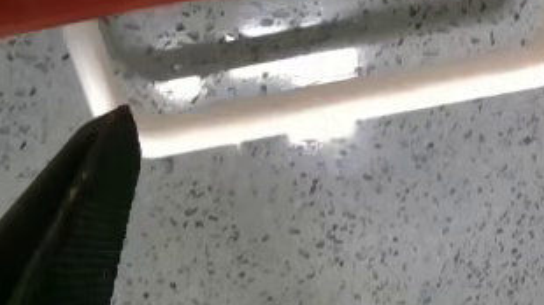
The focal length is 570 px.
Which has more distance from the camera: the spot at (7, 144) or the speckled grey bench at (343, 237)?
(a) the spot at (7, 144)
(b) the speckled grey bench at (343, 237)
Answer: b
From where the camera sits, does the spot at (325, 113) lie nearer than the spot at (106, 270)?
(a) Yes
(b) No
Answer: b
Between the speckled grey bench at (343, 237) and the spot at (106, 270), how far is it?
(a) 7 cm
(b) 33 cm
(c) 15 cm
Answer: c
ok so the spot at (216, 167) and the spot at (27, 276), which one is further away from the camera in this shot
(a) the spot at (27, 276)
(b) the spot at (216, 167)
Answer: b
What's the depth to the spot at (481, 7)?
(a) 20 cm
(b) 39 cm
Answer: a
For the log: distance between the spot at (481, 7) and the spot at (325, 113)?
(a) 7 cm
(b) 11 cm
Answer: a
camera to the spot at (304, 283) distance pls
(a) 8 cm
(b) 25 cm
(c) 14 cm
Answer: b
